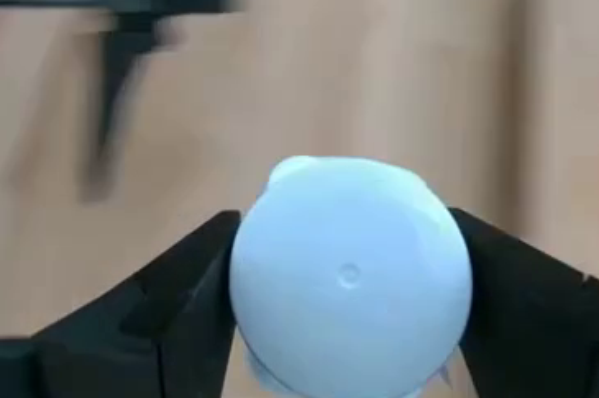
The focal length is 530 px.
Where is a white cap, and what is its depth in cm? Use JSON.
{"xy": [350, 256], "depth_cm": 8.2}
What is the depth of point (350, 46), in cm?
36.4
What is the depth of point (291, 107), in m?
0.34
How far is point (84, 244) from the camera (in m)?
0.30
